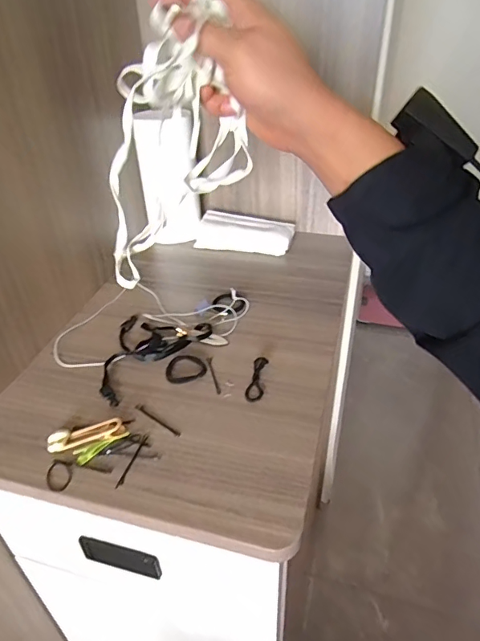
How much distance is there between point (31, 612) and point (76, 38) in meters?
0.636

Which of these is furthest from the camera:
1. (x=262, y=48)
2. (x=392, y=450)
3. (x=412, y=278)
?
(x=392, y=450)

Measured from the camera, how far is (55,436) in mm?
381

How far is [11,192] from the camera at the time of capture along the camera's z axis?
0.415 meters

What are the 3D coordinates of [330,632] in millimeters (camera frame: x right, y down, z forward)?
(174, 601, 887)

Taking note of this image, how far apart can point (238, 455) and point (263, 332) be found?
0.528 ft

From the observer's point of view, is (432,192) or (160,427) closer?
(432,192)

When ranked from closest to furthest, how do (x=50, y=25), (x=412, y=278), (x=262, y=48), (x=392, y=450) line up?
(x=262, y=48)
(x=412, y=278)
(x=50, y=25)
(x=392, y=450)

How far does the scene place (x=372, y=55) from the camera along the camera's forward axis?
0.529 meters

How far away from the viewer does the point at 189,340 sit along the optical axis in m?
0.484

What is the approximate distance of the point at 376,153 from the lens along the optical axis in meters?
0.353

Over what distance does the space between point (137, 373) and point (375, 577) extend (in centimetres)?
81.1

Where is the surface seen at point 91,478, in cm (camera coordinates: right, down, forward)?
(-11.4, 12.2, 35.6)

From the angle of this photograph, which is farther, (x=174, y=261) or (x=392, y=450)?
(x=392, y=450)

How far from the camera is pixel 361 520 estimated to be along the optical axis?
1066mm

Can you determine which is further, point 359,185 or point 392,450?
point 392,450

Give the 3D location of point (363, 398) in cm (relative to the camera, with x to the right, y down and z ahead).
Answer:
(36.7, 23.3, 137.0)

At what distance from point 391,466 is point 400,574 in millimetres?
325

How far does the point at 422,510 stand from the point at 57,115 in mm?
1116

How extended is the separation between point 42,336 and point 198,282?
7.78 inches

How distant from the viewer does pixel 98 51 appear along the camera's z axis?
50.2 centimetres

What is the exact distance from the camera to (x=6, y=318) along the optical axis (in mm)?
433

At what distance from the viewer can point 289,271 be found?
608 mm
